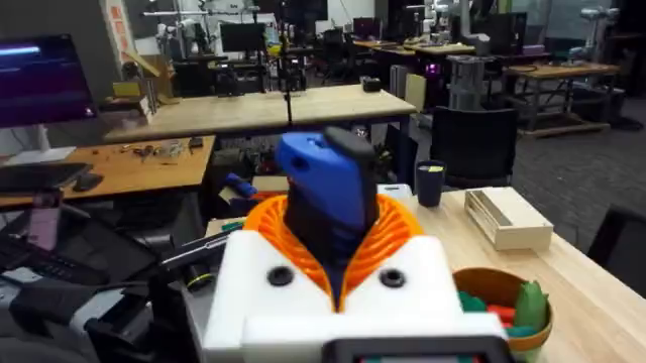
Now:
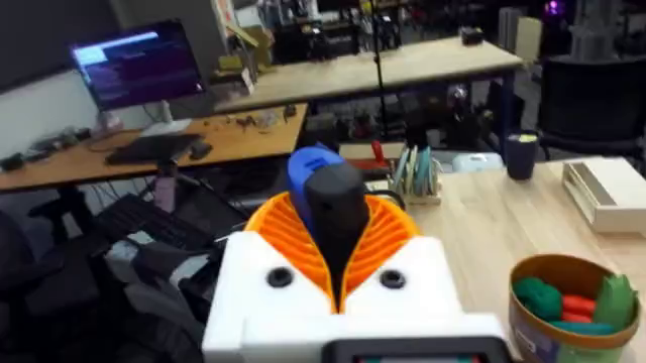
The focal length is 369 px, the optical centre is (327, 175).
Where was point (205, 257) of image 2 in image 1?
[119, 292]
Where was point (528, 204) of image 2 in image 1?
[440, 228]
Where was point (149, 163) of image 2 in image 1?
[18, 195]
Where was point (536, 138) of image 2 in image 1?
[443, 169]
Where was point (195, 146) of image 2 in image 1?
[81, 176]
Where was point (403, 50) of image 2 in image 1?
[308, 93]
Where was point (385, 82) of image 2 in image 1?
[294, 119]
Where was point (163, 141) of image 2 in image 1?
[36, 171]
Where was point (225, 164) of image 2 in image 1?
[118, 197]
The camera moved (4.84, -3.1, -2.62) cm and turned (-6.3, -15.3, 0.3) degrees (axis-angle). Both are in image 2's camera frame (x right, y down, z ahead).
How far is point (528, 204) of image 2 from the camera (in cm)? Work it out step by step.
Match in image 1: (440, 228)
Lens distortion: small
With the camera's turn undone = (440, 228) rotated by (6.3, 15.3, -0.3) degrees = (559, 190)
Shift in x = 559 - 528 = 31 px
Pixels from centre = 559 - 327 = 232 px
Depth = (focal length · move right - pixels from centre · move ahead) / shift = (369 · 4.84 - 232 · (-2.62)) / 31 = (1785.96 - (-607.84)) / 31 = 2393.8 / 31 = 77.2 cm
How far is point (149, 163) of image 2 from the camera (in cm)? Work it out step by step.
Match in image 1: (18, 195)
Lens distortion: small
With the camera's turn undone = (18, 195) rotated by (6.3, 15.3, -0.3) degrees = (158, 155)
Shift in x = 158 - 149 = 9 px, too small to triangulate
Depth ≈ 166.9 cm
